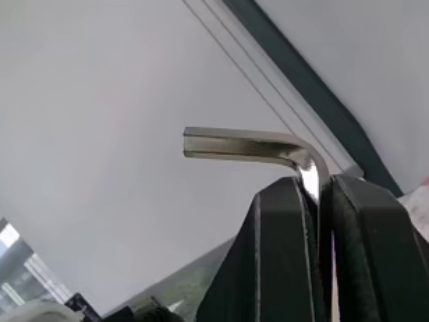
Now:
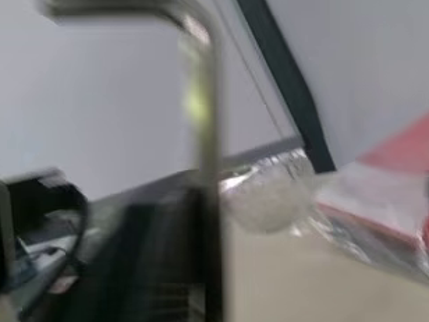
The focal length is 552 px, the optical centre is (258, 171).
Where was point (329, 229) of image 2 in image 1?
hidden
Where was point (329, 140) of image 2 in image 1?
[387, 162]
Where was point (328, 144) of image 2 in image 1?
[386, 166]
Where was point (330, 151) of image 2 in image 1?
[391, 173]
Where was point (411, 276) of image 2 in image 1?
out of view
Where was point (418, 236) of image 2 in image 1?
out of view
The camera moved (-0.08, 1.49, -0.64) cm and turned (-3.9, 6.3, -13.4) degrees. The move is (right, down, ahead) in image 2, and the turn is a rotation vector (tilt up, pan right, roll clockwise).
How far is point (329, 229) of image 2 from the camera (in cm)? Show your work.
In image 1: hidden, so can't triangulate
Estimated depth ≈ 50.6 cm
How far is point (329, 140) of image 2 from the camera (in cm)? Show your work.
In image 1: (387, 162)
Lens distortion: small
With the camera's turn undone = (387, 162) rotated by (3.9, -6.3, 13.4) degrees = (328, 148)
Disparity in y = 148 - 140 = 8 px, too small to triangulate
Estimated depth ≈ 104.3 cm
